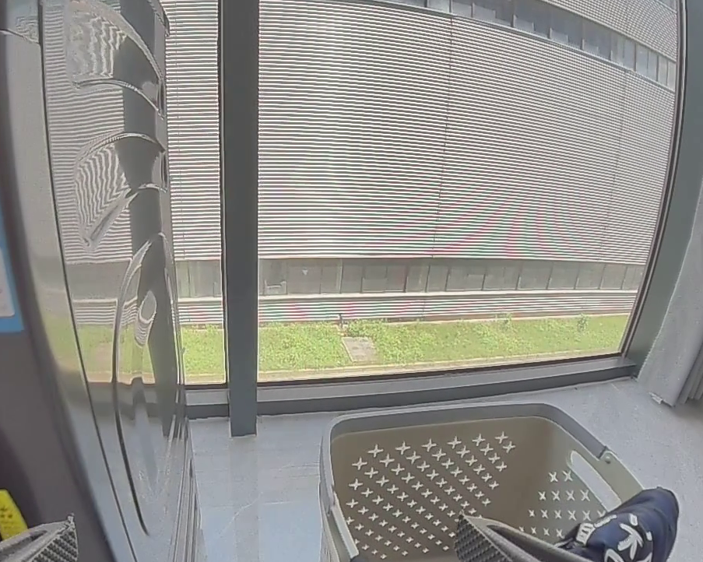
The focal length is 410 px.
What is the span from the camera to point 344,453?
49.8 centimetres

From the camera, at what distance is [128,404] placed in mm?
235

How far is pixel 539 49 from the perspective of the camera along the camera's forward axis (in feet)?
3.327

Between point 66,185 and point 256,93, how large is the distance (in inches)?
24.76

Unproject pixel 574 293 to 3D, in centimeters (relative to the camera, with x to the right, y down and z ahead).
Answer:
(75.5, 2.8, 133.0)

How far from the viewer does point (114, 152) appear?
0.747ft

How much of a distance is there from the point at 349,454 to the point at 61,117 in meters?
0.486

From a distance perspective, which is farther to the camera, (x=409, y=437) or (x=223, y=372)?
(x=223, y=372)

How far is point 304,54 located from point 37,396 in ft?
2.983

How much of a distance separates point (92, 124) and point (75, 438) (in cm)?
16.6

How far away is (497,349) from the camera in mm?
1306

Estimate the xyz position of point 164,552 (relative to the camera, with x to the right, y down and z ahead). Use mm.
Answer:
(-169, 261, 307)

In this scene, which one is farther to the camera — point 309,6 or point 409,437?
point 309,6

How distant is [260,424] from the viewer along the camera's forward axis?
977 millimetres

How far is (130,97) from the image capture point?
0.262 metres

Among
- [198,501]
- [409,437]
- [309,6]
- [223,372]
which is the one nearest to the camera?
[409,437]

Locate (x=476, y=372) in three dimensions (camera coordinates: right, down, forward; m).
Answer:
(0.407, 0.284, 1.284)

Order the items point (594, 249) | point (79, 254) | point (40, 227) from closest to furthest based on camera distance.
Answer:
1. point (40, 227)
2. point (79, 254)
3. point (594, 249)

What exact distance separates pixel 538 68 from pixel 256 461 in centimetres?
123.9

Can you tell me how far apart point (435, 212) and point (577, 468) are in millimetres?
714

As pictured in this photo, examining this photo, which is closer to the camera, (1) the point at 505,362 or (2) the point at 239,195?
(2) the point at 239,195

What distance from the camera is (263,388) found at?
1056 mm

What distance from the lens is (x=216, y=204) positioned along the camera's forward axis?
0.843 meters
